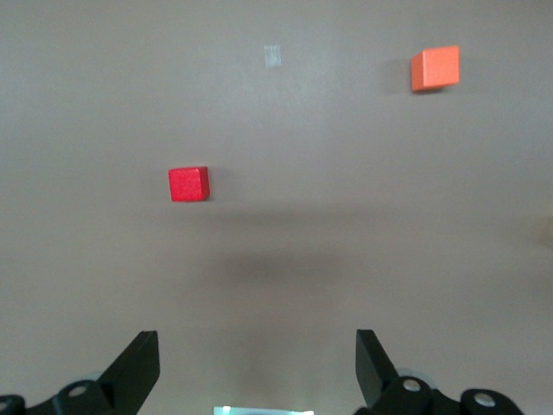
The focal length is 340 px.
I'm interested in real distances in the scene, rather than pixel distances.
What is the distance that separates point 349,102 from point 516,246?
375 mm

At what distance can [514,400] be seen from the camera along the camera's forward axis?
0.627 metres

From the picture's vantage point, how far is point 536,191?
0.543 m

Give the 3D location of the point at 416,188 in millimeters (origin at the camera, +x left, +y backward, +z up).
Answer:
(-224, -547, 37)

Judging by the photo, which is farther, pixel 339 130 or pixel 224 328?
pixel 224 328

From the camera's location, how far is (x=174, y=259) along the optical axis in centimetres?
58.4

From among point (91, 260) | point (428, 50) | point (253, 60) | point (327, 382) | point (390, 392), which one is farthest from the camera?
point (327, 382)

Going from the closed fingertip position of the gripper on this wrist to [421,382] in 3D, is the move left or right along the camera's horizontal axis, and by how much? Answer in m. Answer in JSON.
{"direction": "right", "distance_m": 0.055}

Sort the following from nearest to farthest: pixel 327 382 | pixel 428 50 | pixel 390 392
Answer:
pixel 390 392 → pixel 428 50 → pixel 327 382

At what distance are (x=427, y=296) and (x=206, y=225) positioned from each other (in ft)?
1.329

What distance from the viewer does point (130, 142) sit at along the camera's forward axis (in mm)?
542

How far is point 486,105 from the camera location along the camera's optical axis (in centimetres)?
51.7

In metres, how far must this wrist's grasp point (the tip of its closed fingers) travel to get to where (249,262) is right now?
0.420

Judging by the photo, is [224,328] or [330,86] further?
[224,328]

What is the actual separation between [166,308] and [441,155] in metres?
0.540

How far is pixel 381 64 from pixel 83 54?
1.510ft

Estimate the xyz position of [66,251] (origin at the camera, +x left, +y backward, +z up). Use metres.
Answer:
(0.376, -0.586, -0.070)

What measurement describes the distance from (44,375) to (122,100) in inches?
21.46

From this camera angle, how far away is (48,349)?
24.77 inches

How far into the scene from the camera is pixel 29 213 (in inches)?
22.53

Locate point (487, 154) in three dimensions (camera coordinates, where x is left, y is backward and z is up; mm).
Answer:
(-334, -532, 91)

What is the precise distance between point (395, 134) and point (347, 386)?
46.8 cm

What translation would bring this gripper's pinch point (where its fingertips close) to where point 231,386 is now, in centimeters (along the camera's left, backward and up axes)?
(8.2, -47.2, -27.3)

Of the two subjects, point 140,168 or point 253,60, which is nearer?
point 253,60

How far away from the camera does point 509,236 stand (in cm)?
56.0

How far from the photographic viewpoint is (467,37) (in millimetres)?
497

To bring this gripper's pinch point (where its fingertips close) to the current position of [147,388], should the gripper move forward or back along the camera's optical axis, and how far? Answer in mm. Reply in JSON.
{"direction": "back", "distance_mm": 28}
